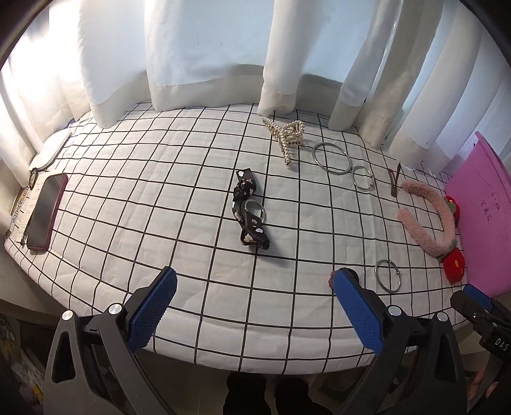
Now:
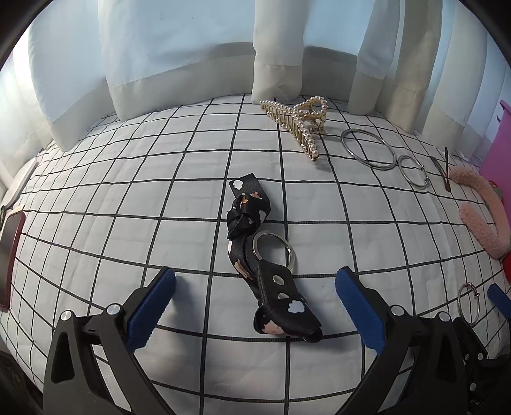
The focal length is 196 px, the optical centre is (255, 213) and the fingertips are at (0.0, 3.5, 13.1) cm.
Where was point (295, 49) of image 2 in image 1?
[291, 83]
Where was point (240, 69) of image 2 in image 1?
[251, 86]
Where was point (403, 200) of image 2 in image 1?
[344, 196]
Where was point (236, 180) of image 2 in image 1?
[240, 171]
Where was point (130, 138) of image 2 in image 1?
[167, 129]
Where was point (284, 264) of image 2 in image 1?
[259, 216]
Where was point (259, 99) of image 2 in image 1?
[262, 114]
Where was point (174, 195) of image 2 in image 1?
[202, 175]
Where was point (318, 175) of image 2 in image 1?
[288, 173]
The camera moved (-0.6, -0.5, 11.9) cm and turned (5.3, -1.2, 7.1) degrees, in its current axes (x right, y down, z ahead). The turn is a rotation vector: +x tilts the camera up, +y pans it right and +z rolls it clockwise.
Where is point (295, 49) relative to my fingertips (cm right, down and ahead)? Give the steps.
Match in image 1: (291, 83)
Lens distortion: too large to triangulate
Depth: about 16.3 cm
Right of the camera: about 4.6 cm
Down from the camera: about -18.8 cm
From the fingertips = (right, down, depth) - fingertips = (4.6, -18.8, 16.3) - (0.0, 3.5, 13.1) = (4.6, -22.3, 3.2) cm
Is that point where the fingertips would close? no
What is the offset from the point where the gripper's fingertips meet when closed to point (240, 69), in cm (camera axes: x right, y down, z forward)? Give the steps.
Match in image 1: (251, 86)
Lens distortion: too large to triangulate
Depth: about 23.3 cm
Right of the camera: about -2.3 cm
Down from the camera: about -21.4 cm
From the fingertips = (right, down, depth) - fingertips = (-2.3, -21.4, 23.3) - (0.0, 3.5, 13.1) = (-2.3, -24.9, 10.2) cm
Is that point where the fingertips would close? no
